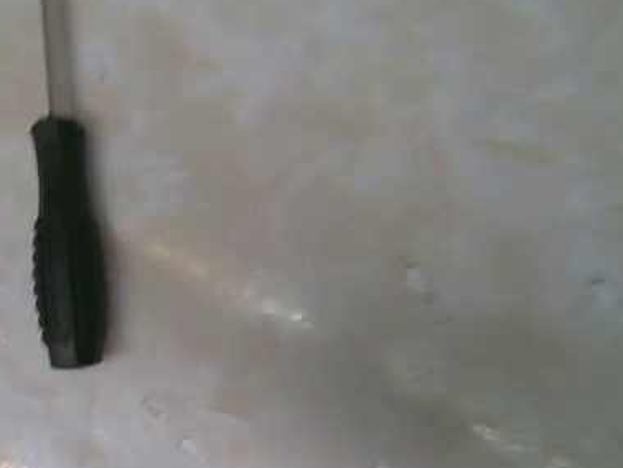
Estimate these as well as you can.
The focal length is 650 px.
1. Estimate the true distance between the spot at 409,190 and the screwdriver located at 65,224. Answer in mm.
101mm.
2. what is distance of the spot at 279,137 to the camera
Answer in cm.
19.8cm.
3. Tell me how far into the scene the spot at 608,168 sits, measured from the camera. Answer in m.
0.193m.
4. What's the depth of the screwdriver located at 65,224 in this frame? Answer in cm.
18.5cm.
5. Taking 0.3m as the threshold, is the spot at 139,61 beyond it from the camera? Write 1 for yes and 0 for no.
0
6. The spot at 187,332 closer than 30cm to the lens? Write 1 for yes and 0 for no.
1
